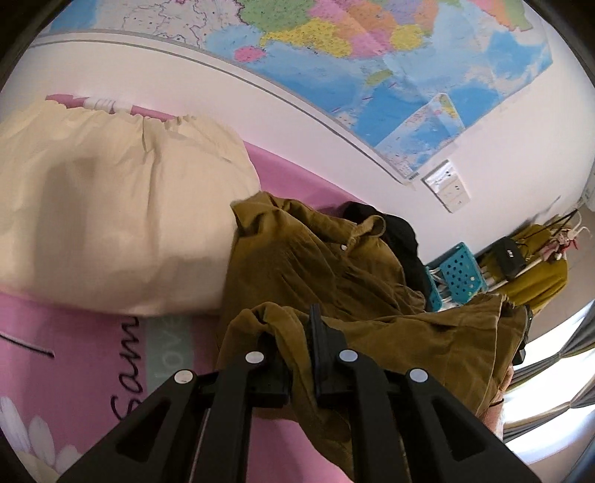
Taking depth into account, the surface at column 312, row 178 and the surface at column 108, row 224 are 14 in apart.
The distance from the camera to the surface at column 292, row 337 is 3 in.
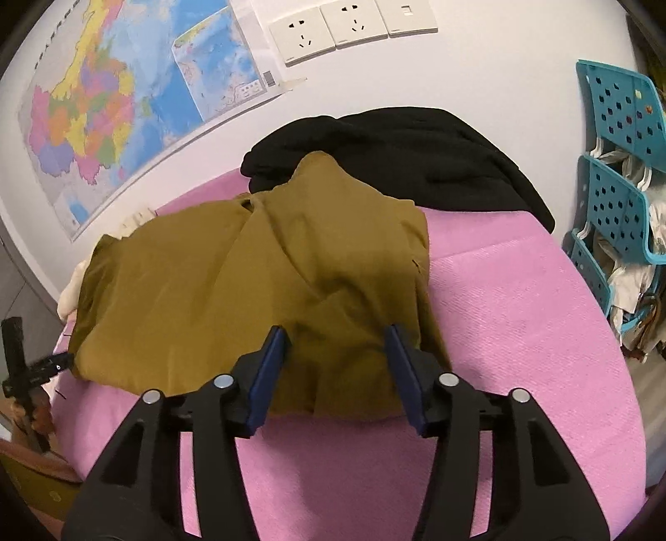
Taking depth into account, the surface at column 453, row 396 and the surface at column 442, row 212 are 8 in apart.
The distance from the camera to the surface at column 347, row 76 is 13 in.
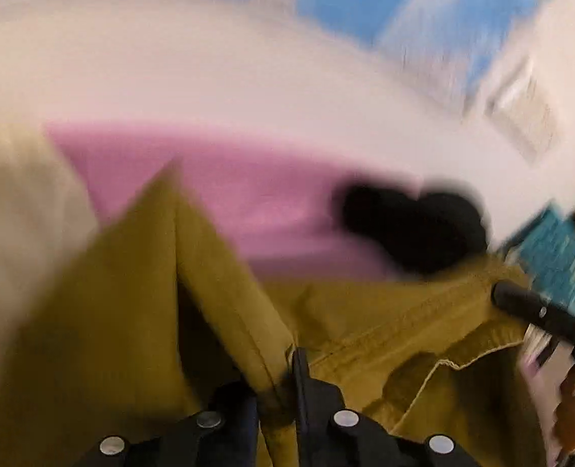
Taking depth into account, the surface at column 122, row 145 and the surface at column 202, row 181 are 3 in apart.
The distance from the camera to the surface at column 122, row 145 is 7 in.
